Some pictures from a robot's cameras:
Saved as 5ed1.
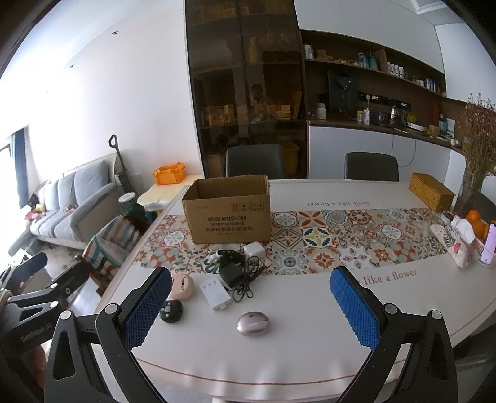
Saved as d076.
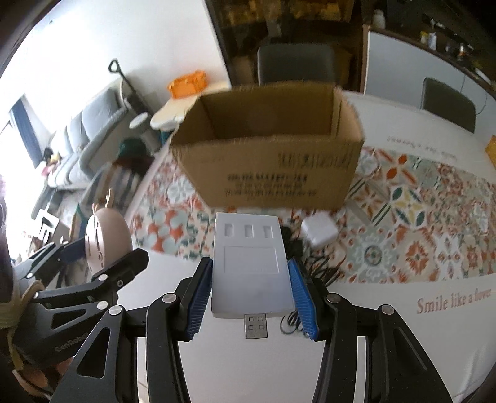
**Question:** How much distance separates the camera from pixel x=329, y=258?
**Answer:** 10.0 inches

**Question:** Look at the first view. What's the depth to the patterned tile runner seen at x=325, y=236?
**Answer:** 21.2 inches

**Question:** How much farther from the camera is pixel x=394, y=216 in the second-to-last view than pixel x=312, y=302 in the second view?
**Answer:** 19.8 inches

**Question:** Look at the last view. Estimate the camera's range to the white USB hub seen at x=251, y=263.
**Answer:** 4.4 inches

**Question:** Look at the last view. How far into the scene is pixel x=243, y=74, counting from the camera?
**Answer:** 40.7 inches

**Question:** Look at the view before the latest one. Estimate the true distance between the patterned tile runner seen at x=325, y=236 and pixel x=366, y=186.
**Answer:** 18.4 inches

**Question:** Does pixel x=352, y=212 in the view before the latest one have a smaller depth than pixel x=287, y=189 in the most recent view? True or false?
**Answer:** False

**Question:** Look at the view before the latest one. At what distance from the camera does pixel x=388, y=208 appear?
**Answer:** 24.7 inches

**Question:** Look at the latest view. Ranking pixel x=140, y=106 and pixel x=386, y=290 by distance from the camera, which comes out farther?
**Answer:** Pixel x=140, y=106

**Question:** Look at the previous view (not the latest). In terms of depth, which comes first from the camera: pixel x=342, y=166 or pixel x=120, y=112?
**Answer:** Pixel x=342, y=166

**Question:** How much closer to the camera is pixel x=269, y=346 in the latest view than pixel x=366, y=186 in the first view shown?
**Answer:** 23.2 inches

